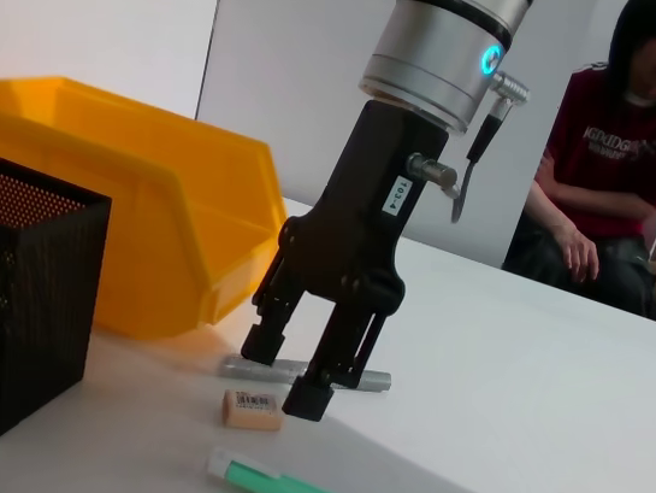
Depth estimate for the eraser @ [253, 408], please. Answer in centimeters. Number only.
41.1
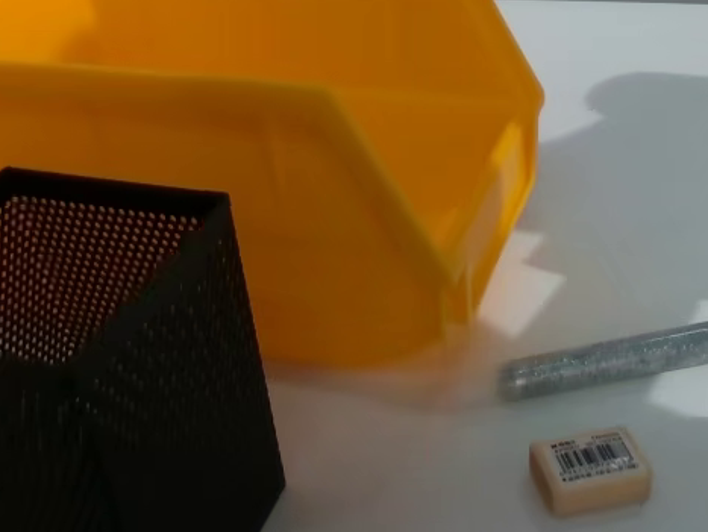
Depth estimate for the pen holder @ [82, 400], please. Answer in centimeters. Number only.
19.4
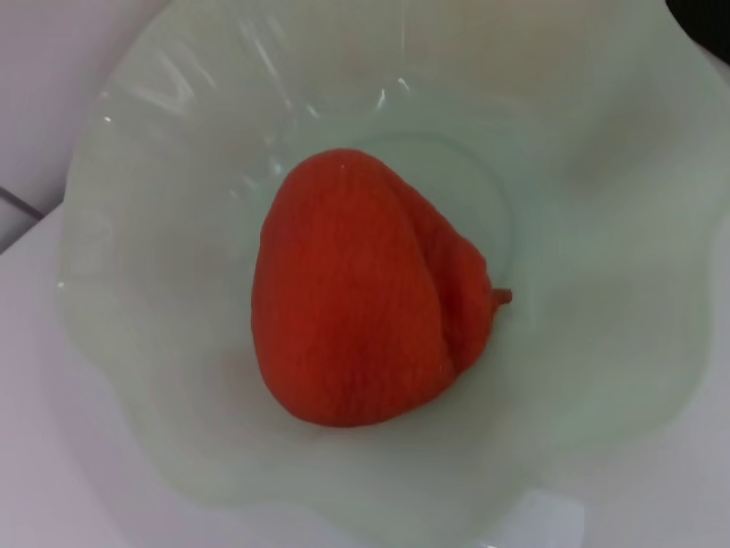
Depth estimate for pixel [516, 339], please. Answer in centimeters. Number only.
24.0
